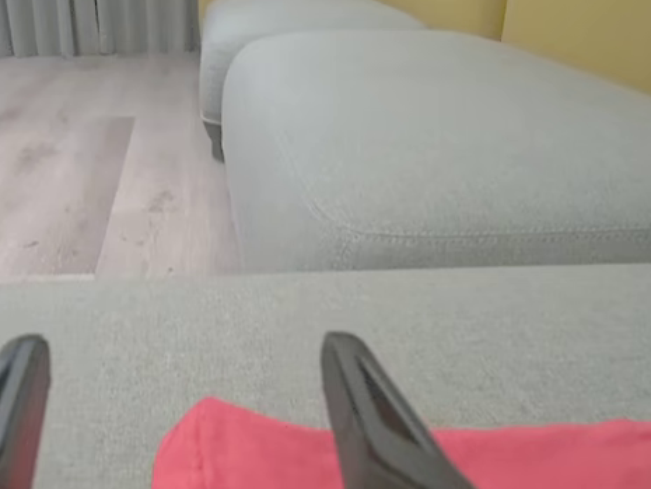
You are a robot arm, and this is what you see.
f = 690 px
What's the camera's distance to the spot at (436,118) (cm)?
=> The estimated depth of the spot at (436,118) from the camera is 82.7 cm.
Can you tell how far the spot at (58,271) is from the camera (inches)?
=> Along the camera's viewing axis, the spot at (58,271) is 48.3 in out.
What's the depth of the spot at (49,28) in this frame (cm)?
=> Measured from the camera, the spot at (49,28) is 347.6 cm away.
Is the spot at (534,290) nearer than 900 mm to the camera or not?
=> Yes
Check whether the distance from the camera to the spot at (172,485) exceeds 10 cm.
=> Yes
